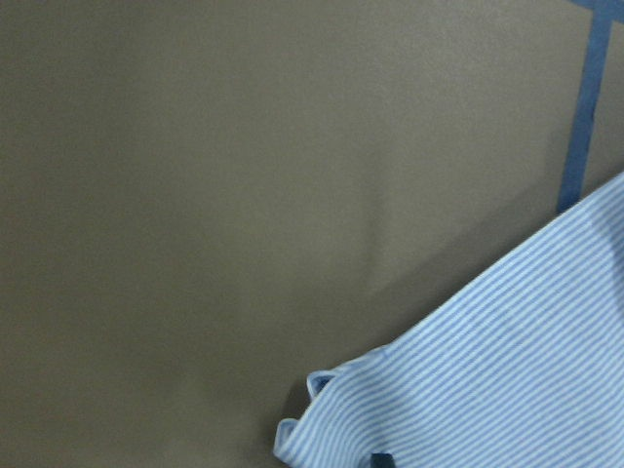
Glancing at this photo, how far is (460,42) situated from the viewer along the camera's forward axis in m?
0.182

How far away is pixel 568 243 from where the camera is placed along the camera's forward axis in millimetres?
165

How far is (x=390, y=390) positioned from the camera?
5.95 inches

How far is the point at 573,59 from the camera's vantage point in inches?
7.49

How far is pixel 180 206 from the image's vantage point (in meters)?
0.160

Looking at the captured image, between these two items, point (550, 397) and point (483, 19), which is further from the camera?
point (483, 19)

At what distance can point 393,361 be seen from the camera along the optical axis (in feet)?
0.499

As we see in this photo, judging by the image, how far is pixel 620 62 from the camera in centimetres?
19.4

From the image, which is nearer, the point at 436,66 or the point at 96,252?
the point at 96,252

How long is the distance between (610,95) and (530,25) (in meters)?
0.046

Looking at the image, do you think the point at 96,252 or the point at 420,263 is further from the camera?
the point at 420,263

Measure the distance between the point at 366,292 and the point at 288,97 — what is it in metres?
0.079

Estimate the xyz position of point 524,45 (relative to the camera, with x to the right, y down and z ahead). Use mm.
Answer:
(87, -79, 187)

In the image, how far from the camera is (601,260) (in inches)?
6.51

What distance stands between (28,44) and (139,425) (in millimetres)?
135

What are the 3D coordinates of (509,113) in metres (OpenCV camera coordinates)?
(0.080, -0.050, 0.184)

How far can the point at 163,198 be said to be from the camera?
0.159 meters

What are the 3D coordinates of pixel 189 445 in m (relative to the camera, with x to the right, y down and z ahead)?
(-0.042, 0.072, 0.156)

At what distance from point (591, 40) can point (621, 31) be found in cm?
1.5

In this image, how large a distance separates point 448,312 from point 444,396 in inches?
1.11

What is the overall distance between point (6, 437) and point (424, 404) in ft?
0.450
